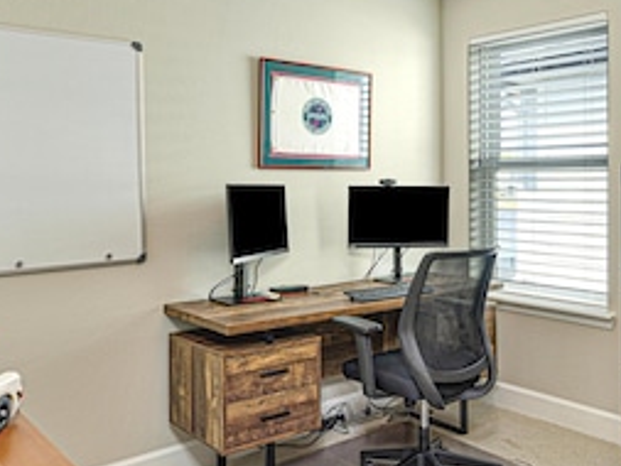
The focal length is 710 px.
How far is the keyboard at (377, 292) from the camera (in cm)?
332.4
